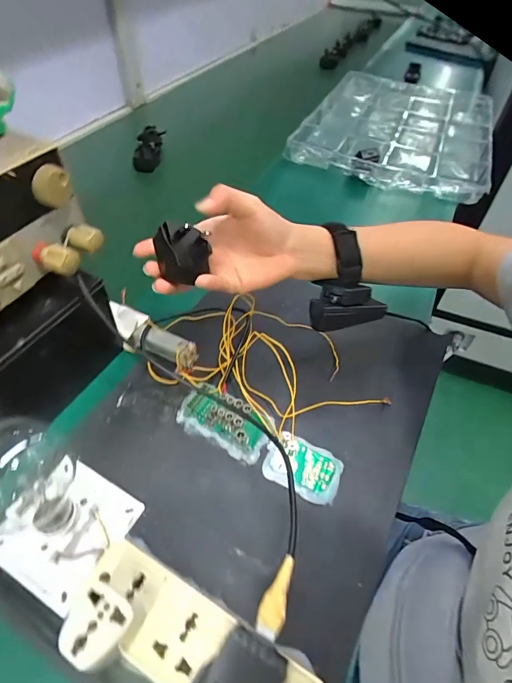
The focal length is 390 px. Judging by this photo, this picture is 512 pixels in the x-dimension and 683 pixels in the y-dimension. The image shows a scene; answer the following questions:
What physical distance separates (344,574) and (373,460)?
101 mm

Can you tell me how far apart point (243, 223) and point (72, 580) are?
30.7 centimetres

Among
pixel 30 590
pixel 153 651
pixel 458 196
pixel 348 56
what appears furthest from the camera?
pixel 348 56

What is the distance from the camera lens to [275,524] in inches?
12.84

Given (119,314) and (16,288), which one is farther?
(119,314)

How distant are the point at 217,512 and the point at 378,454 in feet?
0.519

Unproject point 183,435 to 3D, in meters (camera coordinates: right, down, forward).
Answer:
(-0.070, 0.091, 0.373)

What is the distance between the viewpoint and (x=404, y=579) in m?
0.403

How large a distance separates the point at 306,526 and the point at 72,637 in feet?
0.601

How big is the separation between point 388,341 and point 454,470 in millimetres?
970

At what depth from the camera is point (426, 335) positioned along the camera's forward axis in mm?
464

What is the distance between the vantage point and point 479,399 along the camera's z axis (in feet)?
4.086

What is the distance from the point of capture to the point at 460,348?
4.139ft

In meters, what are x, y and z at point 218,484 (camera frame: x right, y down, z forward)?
(-0.033, 0.127, 0.343)

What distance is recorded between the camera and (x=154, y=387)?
397 millimetres

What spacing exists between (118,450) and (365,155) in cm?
63.4

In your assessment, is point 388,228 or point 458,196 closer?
point 388,228

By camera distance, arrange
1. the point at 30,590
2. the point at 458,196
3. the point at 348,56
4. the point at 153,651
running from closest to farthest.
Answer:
the point at 153,651, the point at 30,590, the point at 458,196, the point at 348,56

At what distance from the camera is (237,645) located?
0.690 feet

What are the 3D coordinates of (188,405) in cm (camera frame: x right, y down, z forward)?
(-6.6, 6.3, 38.0)

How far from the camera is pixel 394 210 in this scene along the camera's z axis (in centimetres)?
72.3

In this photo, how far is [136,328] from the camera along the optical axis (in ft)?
1.402

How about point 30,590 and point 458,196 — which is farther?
point 458,196
